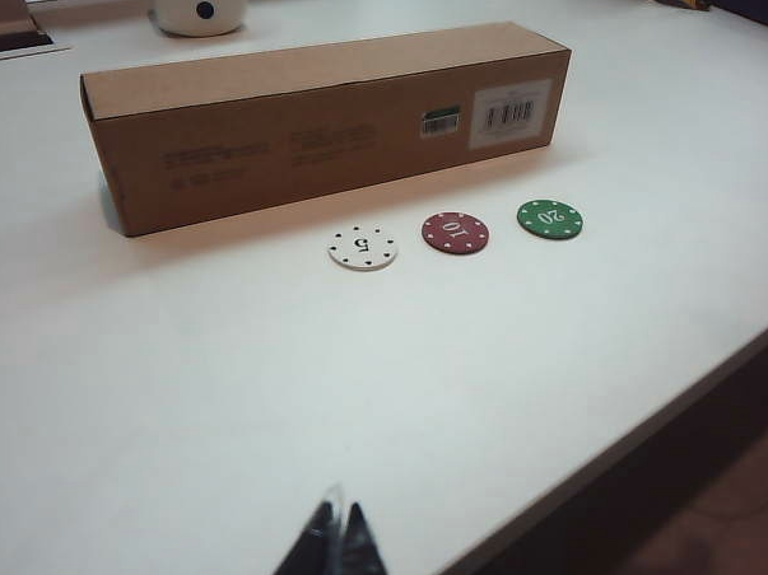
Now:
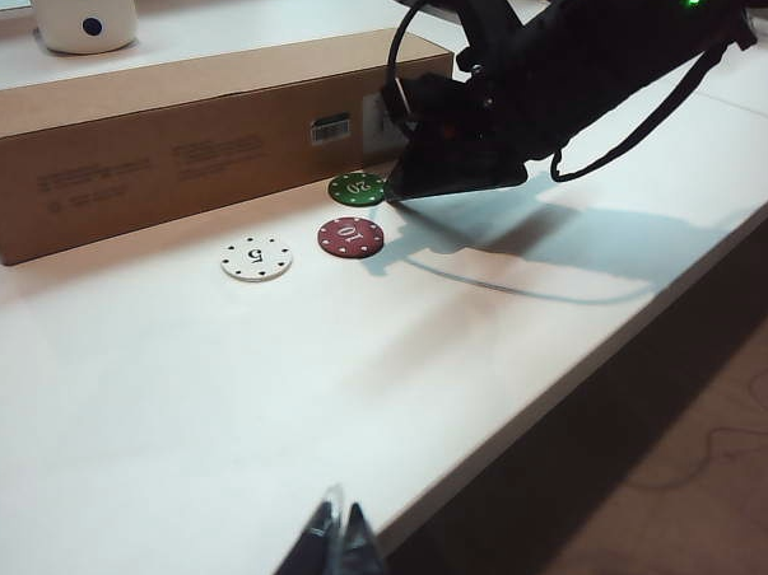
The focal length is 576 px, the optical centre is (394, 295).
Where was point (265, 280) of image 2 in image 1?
[370, 270]
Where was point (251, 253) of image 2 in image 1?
[357, 242]
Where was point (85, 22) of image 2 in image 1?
[199, 5]
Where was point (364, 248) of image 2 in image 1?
[469, 245]
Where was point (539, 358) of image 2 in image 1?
[653, 373]
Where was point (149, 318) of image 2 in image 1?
[261, 298]
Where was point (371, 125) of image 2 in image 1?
[479, 120]
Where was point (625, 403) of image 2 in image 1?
[696, 425]
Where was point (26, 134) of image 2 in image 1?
[159, 112]
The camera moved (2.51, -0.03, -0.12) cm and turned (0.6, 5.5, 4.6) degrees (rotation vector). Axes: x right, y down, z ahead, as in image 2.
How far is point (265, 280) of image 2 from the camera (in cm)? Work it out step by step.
Same point in image 1: (370, 270)
Lens distortion: small
Without the rotation = (370, 270) rotated by (-0.6, -5.5, -4.6) degrees = (313, 280)
Parallax in x = 313 − 265 = 48 px
Pixels from centre = 313 − 394 = -81 px
Depth = (focal length × move right − pixels from centre × move ahead) / parallax = (576 × 2.51 − (-81) × (-0.12)) / 48 = (1445.76 − 9.72) / 48 = 1436.04 / 48 = 29.9 cm
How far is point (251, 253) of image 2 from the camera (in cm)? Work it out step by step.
Same point in image 1: (357, 242)
Lens distortion: small
Without the rotation = (357, 242) rotated by (-0.6, -5.5, -4.6) degrees = (297, 253)
Parallax in x = 297 − 251 = 46 px
Pixels from centre = 297 − 394 = -97 px
Depth = (focal length × move right − pixels from centre × move ahead) / parallax = (576 × 2.51 − (-97) × (-0.12)) / 46 = (1445.76 − 11.64) / 46 = 1434.12 / 46 = 31.2 cm
